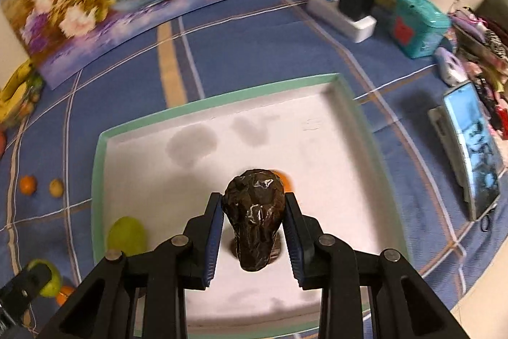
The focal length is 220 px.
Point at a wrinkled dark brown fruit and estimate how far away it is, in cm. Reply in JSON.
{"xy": [255, 215], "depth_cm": 9.5}
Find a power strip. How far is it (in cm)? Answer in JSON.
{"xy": [341, 15], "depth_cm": 27.2}
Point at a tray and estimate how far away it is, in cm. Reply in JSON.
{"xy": [215, 125], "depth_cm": 24.1}
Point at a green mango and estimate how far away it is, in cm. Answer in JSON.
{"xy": [127, 235], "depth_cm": 16.6}
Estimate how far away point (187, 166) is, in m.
0.224
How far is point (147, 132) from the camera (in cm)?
24.0
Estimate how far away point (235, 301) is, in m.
0.161
